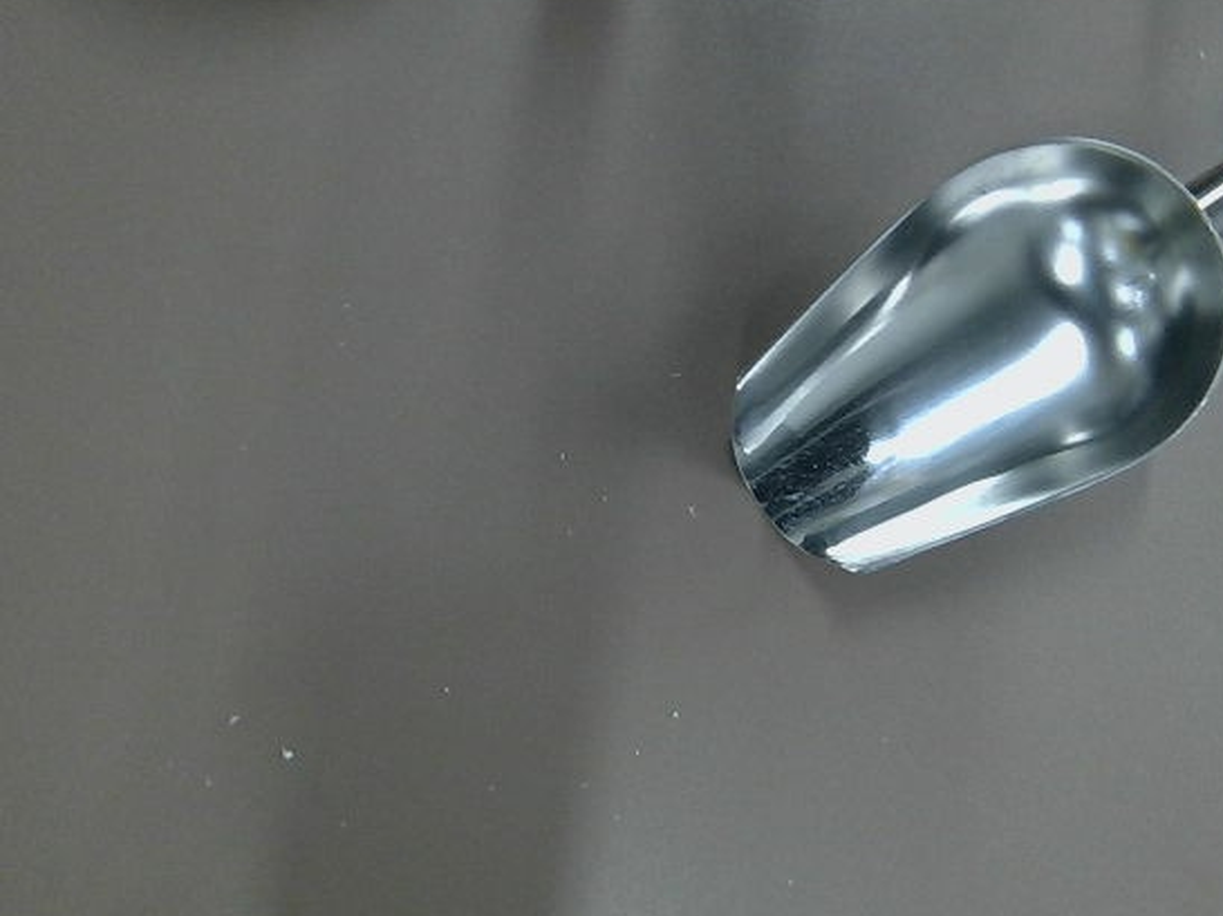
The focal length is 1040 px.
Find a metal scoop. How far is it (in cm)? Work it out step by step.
Pixel: (986, 348)
Opposite edges: (1042, 143), (1163, 442)
Size in pixels = √((1163 − 1042)² + (442 − 143)²) = 323 px
True size ≈ 9.0 cm
Distance = focal length × true size / size in pixels = 1040 × 9.0 / 323 = 29.0 cm
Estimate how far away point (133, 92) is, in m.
0.326
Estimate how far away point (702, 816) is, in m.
0.313
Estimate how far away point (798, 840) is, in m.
0.313
